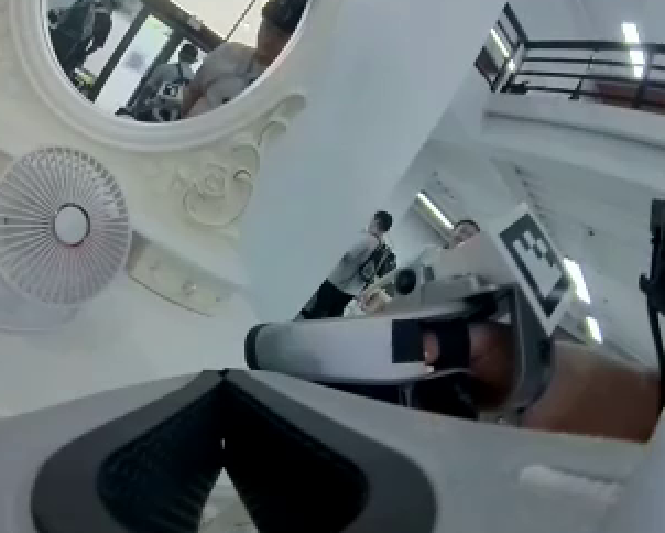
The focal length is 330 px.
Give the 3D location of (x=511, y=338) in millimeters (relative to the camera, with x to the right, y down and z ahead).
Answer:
(96, 39, 179)

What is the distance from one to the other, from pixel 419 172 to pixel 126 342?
4.481m

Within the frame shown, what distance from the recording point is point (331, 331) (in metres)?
0.152

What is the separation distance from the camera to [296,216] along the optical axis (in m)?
0.697

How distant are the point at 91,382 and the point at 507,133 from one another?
3.467 m

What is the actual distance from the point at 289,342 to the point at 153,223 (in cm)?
43.7

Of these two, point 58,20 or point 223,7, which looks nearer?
point 58,20

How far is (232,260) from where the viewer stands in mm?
596

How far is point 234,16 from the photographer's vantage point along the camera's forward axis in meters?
0.491

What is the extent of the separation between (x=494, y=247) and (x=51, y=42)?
643 millimetres

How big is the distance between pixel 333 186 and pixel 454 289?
55.2 cm

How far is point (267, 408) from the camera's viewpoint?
8.7 centimetres

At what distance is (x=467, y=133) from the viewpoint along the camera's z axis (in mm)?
3023

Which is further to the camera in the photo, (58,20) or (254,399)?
(58,20)

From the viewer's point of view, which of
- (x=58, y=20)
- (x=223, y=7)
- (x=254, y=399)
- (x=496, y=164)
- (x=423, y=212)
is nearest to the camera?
(x=254, y=399)

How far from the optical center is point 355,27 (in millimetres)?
561

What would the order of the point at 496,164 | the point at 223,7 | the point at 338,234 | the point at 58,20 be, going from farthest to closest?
1. the point at 496,164
2. the point at 338,234
3. the point at 223,7
4. the point at 58,20

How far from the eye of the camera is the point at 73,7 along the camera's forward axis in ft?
1.087

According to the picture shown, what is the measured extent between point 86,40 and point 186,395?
24.26 inches

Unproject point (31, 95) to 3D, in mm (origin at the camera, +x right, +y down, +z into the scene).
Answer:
(-460, -263, 334)

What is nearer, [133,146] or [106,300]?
[106,300]

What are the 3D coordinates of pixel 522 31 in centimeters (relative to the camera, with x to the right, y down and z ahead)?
(215.4, -228.6, 292.9)

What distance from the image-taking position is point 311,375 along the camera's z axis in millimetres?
148
